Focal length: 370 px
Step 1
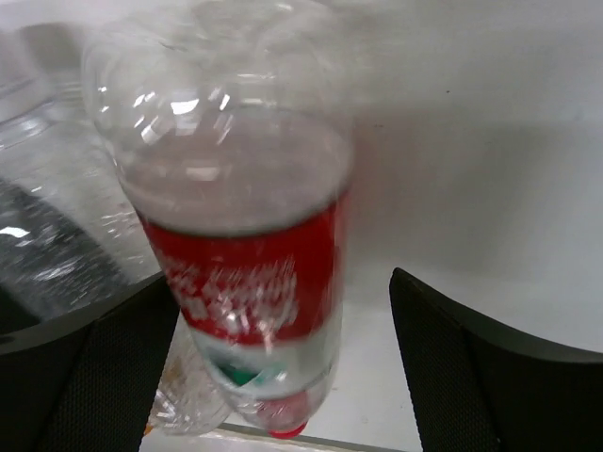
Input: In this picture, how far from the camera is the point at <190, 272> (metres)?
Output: roughly 0.097m
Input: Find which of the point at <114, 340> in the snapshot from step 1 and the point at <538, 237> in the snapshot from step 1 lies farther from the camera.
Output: the point at <538, 237> in the snapshot from step 1
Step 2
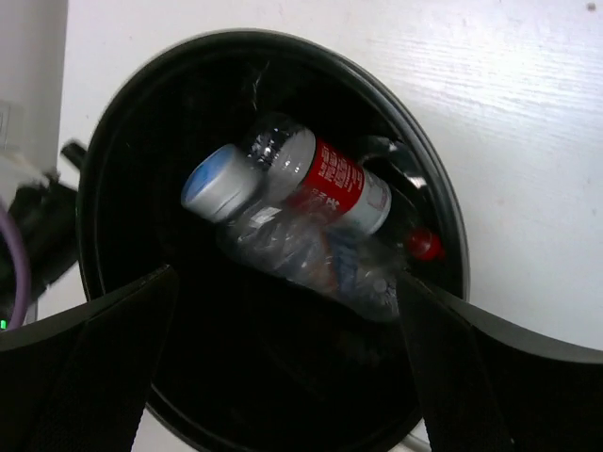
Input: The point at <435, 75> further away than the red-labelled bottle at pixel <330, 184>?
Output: yep
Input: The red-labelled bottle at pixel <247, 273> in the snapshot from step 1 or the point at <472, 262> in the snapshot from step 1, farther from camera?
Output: the point at <472, 262> in the snapshot from step 1
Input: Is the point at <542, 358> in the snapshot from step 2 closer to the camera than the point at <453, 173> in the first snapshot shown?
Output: yep
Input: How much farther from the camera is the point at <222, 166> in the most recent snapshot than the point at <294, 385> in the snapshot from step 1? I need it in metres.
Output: 0.103m
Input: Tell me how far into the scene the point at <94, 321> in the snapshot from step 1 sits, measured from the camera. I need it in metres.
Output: roughly 0.087m
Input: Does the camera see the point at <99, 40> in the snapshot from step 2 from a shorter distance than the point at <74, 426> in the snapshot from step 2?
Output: nope
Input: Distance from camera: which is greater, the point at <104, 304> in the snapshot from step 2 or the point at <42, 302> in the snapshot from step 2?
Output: the point at <42, 302> in the snapshot from step 2
